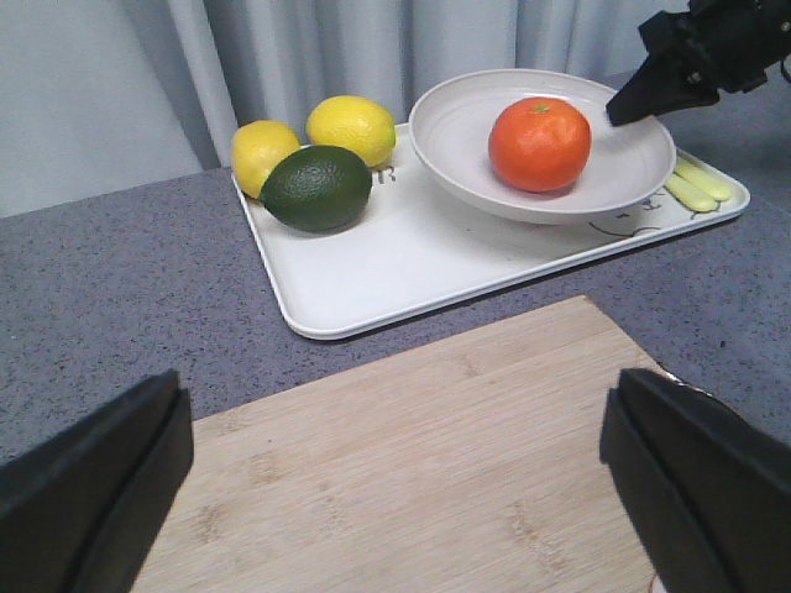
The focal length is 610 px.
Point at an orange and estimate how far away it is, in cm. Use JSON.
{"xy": [539, 138], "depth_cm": 43.2}
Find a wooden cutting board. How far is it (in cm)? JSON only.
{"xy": [435, 466], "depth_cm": 29.8}
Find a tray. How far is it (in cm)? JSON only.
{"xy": [424, 252], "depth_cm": 45.5}
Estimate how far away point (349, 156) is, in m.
0.461
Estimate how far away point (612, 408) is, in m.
0.113
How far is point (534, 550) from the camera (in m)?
0.263
